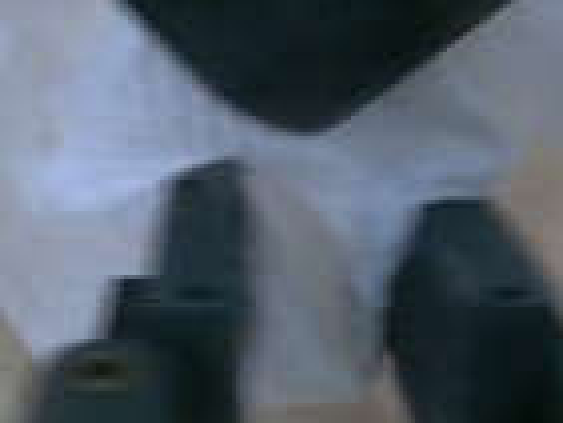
Prompt: What is the depth value of the spot at pixel (353, 273)?
a) 9 cm
b) 4 cm
Response: a

Prompt: Depth estimate for the spot at pixel (249, 85), please.
a) 5 cm
b) 7 cm
Response: b

Prompt: How far from the camera would you say the spot at pixel (545, 353) is?
a) 4 cm
b) 7 cm
Response: b

Prompt: How far does the spot at pixel (97, 33) lie from the point of view of this shot?
a) 11 cm
b) 16 cm
Response: a

Prompt: Depth to the spot at pixel (221, 393), please.
a) 12 cm
b) 7 cm
Response: b

Prompt: Distance of the spot at pixel (325, 225) from the lens?
a) 9 cm
b) 16 cm
Response: a

